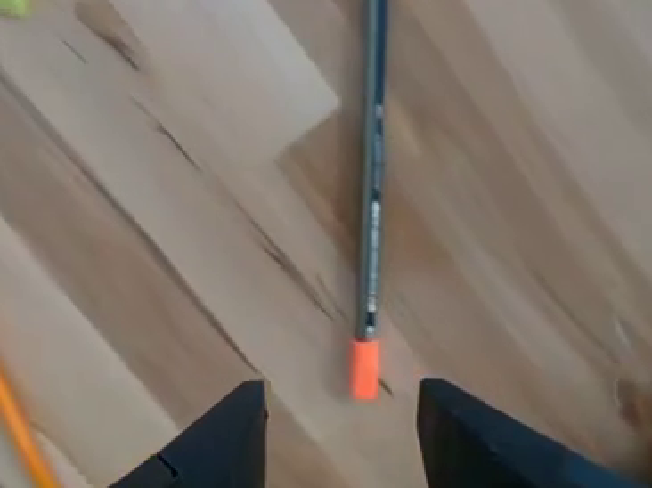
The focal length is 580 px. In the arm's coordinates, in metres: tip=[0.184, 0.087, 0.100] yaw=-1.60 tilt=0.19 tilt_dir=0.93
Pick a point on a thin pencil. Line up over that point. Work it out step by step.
Thin pencil: at (366, 341)
Spot straight below the gripper: (373, 281)
Offset right in the image ≈ -0.001 m
Offset up in the image ≈ -0.023 m
Image right, in the arm's axes = (cos(yaw), sin(yaw)) = (cos(-1.60), sin(-1.60)) = (-0.029, -1.000)
Image up, in the arm's axes = (-sin(yaw), cos(yaw)) = (1.000, -0.029)
Move = offset right · image right + offset up · image up = -0.001 · (-0.029, -1.000) + (-0.023) · (1.000, -0.029) = (-0.023, 0.002) m
New position = tip + move = (0.184, 0.087) + (-0.023, 0.002) = (0.161, 0.089) m
Length of the move = √((-0.023)² + 0.002²) = 0.023 m
Already lined up (within 0.02 m)? 0.023 ≥ 0.02, so no
